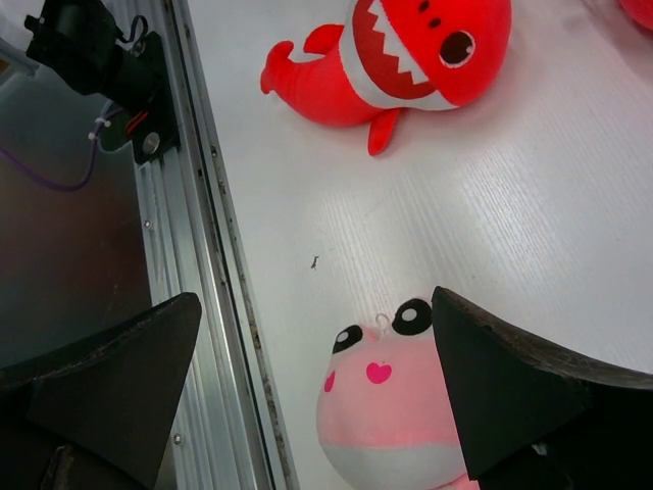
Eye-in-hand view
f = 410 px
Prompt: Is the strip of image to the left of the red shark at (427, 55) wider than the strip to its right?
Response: yes

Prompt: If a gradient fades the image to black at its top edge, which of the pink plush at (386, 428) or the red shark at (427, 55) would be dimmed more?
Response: the red shark

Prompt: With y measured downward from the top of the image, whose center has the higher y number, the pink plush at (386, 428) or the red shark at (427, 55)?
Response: the pink plush

